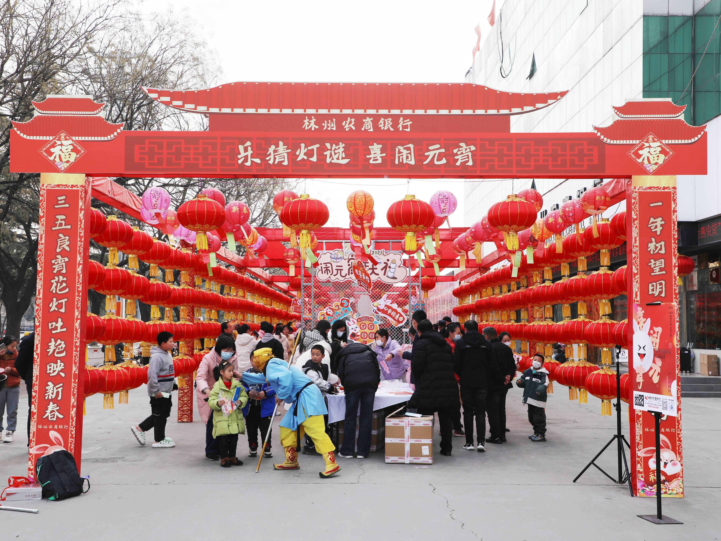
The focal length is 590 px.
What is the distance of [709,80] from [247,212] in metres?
14.6

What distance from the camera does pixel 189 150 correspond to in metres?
6.57

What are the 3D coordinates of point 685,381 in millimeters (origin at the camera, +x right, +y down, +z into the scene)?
(8962, 3068, 16406)

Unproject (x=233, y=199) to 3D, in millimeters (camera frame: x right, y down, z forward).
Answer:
(-5002, -2797, 23422)

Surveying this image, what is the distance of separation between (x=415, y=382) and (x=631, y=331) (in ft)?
9.96

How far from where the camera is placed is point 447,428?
824 centimetres

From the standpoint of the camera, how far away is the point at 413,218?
9.07 metres

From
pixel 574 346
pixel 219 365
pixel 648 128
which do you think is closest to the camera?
pixel 648 128

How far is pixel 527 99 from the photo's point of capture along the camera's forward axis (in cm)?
711

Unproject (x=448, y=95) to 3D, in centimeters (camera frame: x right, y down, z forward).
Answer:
(105, -210, 712)

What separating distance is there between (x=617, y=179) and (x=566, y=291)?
2.25 m

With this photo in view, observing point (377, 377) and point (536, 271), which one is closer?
point (377, 377)

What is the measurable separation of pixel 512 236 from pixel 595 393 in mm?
2467

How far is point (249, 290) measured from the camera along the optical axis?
17.6m

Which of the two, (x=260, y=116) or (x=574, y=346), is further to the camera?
(x=574, y=346)

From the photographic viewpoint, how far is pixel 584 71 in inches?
923

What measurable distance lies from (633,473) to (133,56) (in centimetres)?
1710

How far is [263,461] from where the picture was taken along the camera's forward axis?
7.91 metres

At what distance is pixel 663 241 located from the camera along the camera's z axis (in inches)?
252

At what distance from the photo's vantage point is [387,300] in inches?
526

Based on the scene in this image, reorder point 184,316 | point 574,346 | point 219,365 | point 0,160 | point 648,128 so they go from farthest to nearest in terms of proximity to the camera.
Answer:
point 574,346
point 0,160
point 184,316
point 219,365
point 648,128

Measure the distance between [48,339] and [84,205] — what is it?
1508mm

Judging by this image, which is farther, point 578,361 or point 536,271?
point 536,271
